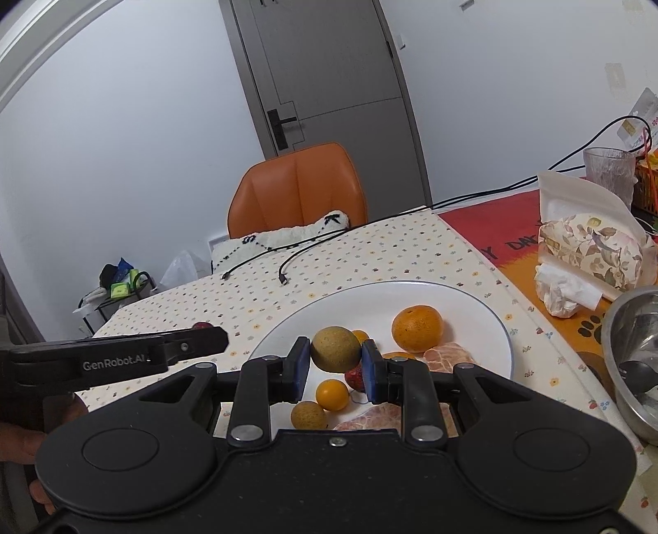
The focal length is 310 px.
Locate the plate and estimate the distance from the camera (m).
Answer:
[370, 300], 0.296 m

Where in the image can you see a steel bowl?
[633,357]

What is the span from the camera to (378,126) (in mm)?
1602

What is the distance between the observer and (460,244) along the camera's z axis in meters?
0.400

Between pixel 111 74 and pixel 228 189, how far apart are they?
117.4cm

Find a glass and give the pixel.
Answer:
[609,173]

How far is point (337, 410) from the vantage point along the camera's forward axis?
0.691ft

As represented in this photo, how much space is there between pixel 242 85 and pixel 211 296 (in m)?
1.444

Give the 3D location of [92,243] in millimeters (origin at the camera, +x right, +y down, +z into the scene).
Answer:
(-1712, -195, 1624)

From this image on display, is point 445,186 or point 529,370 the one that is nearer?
point 529,370

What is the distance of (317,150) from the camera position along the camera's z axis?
916mm

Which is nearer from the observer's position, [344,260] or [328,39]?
[344,260]

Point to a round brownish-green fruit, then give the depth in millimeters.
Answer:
(335, 349), 130 millimeters

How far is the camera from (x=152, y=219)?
1650 mm

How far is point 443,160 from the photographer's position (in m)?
1.437

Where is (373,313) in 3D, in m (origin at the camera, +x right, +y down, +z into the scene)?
(0.033, 0.040, 0.291)

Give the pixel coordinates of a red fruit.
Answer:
[354, 378]

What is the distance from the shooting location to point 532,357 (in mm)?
202

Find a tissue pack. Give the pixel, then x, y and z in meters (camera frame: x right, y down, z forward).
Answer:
(588,247), at (0.248, -0.024, 0.230)

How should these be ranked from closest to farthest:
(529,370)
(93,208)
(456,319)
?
1. (529,370)
2. (456,319)
3. (93,208)

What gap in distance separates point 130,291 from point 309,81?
64.03 inches

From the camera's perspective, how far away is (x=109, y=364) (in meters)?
0.104

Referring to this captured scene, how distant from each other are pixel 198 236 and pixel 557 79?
6.220 feet
